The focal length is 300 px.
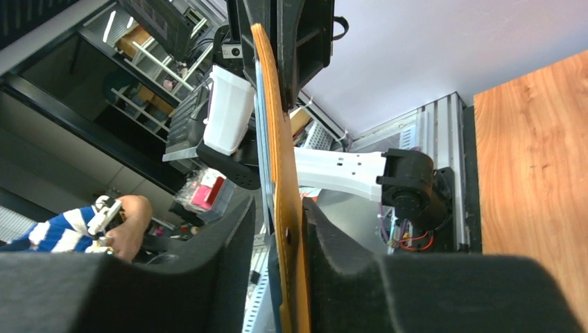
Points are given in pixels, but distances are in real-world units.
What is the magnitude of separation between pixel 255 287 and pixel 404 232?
0.413 meters

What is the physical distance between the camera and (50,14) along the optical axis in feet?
11.266

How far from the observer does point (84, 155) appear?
11.919ft

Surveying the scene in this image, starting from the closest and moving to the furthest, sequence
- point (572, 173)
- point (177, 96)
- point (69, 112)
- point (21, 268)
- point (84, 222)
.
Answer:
1. point (21, 268)
2. point (572, 173)
3. point (84, 222)
4. point (69, 112)
5. point (177, 96)

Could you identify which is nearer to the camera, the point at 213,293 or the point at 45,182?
the point at 213,293

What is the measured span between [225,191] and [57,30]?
2.713 metres

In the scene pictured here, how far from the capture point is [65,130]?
344.2 cm

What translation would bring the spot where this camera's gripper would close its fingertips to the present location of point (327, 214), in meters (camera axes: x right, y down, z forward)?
(0.094, 0.102, 0.577)

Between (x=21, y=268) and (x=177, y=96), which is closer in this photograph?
(x=21, y=268)

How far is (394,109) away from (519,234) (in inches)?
16.29

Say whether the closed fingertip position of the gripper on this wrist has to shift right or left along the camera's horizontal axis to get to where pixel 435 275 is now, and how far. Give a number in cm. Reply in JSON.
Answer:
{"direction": "right", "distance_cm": 2.2}

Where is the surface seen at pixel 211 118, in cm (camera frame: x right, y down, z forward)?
(-11.6, -6.7, 43.5)

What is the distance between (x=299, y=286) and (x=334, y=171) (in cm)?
34.5

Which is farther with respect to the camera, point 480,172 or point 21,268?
point 480,172

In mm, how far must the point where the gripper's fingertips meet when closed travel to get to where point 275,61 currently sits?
71

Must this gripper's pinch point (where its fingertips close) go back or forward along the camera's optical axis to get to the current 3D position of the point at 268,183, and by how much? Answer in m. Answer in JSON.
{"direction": "back", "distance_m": 0.024}

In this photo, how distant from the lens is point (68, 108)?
11.308ft

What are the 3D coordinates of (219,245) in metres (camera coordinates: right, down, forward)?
(-0.020, 0.023, 0.084)

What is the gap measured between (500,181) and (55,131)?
4.321 metres

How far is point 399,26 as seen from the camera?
1.901 ft

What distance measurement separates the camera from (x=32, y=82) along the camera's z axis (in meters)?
3.335

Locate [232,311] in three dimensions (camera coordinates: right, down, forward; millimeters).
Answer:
(-18, 46, 93)

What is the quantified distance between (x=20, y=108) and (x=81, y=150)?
72.2 cm

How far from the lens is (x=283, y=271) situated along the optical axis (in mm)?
113

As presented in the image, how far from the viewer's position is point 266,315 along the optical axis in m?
0.667

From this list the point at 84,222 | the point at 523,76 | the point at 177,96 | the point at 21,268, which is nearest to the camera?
the point at 21,268

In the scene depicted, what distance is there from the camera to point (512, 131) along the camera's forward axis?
1.614 ft
